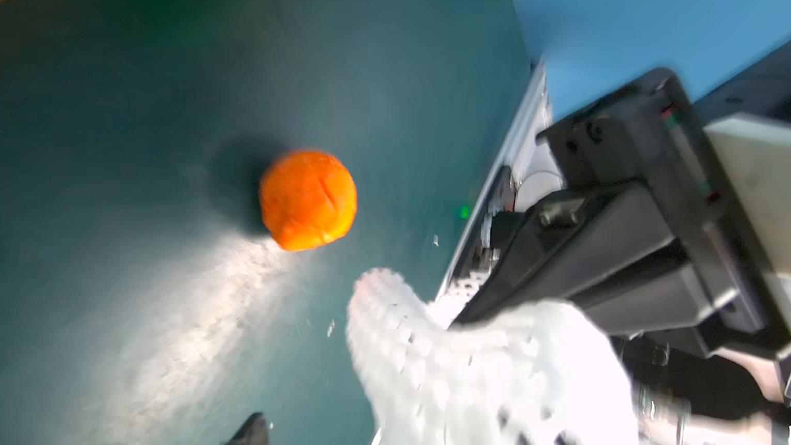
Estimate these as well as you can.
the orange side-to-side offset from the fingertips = left by 0.045 m
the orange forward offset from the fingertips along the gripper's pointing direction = 0.139 m
